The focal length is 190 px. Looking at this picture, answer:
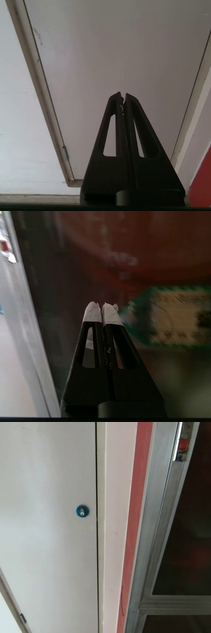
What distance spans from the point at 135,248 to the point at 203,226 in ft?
0.297

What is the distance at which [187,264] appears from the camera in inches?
11.59

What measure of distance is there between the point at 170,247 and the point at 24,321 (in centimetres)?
27.9

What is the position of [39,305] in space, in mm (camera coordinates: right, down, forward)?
(-120, -20, 334)

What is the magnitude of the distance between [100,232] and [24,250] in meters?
0.123

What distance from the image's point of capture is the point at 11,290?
0.323 meters

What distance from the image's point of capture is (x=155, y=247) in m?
0.293

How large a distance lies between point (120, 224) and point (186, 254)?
0.105m

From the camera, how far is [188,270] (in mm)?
295

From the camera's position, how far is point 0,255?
29.7 cm

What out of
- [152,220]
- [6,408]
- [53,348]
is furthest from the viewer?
[6,408]

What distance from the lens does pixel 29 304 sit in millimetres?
333

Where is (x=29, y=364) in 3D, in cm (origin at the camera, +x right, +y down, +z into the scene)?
(-16.8, 10.5, 40.5)

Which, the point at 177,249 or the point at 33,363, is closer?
the point at 177,249

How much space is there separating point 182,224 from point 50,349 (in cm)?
31.0

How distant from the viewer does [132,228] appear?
29.0 cm

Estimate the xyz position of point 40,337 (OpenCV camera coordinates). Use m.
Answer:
(-0.128, 0.041, 0.366)

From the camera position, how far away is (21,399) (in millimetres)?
832

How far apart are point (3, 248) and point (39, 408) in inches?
15.45

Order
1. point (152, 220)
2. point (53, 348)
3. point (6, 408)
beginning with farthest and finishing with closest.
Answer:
point (6, 408) > point (53, 348) > point (152, 220)

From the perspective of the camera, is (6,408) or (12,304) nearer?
(12,304)

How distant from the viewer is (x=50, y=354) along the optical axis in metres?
0.386

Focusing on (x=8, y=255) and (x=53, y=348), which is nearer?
(x=8, y=255)
